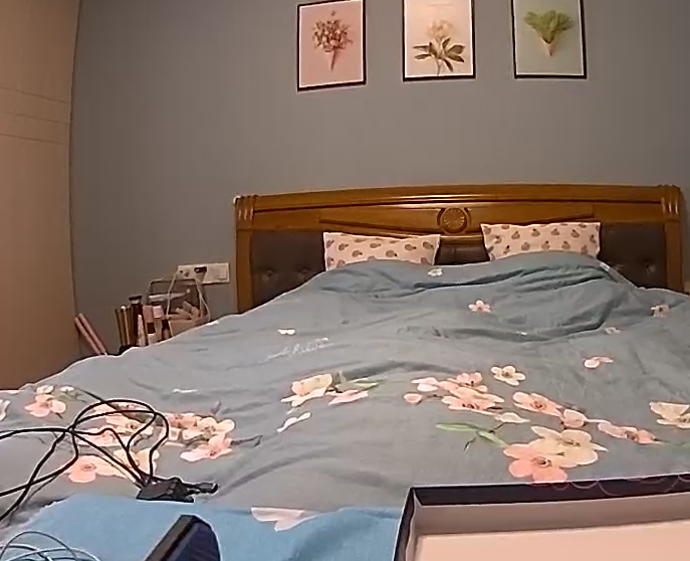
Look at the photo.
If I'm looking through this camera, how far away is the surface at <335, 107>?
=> approx. 8 ft
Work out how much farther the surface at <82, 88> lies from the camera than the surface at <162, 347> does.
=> approx. 4 ft
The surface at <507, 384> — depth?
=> approx. 3 ft
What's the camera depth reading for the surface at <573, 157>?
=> approx. 8 ft
